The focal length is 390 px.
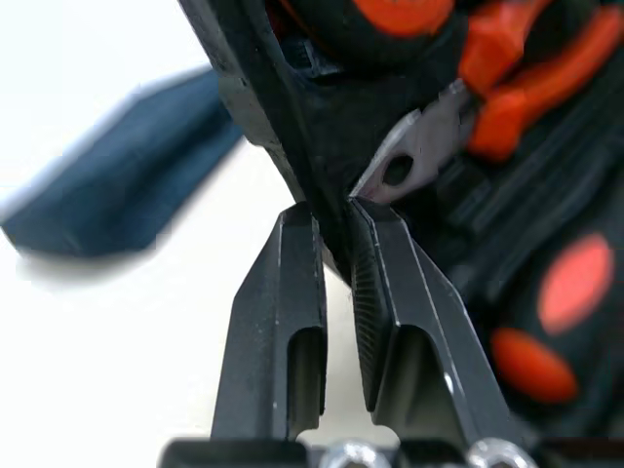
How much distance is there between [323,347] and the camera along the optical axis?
6.1cm

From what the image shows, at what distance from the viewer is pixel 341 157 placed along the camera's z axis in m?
0.094

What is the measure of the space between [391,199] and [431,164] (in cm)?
1.8

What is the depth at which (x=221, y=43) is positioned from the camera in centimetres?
7.4

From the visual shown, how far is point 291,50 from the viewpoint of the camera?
3.16 inches

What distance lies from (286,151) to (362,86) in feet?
0.083

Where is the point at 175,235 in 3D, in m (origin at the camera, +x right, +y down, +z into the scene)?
(-0.105, 0.002, 0.296)

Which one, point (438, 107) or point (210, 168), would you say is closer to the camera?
point (438, 107)

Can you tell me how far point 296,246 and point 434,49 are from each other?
65mm

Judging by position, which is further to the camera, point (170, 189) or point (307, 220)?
point (170, 189)

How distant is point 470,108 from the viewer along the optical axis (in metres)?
0.117

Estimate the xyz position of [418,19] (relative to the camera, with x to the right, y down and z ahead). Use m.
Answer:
(0.024, -0.047, 0.085)

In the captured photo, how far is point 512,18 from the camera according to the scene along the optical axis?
104 mm

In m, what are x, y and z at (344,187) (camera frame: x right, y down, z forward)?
(0.008, -0.011, 0.097)

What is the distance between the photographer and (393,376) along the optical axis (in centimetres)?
6.4

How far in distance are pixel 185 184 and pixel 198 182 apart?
0.038 feet

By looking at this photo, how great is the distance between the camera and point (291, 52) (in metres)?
0.080

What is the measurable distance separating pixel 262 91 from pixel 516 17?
78 mm

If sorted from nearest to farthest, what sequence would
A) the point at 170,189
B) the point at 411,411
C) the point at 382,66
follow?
the point at 411,411 → the point at 382,66 → the point at 170,189

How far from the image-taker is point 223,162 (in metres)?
0.316

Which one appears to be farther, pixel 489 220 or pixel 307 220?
pixel 489 220

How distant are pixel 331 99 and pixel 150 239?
24.4cm

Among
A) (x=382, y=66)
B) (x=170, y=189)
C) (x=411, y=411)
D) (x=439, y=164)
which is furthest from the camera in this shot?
(x=170, y=189)
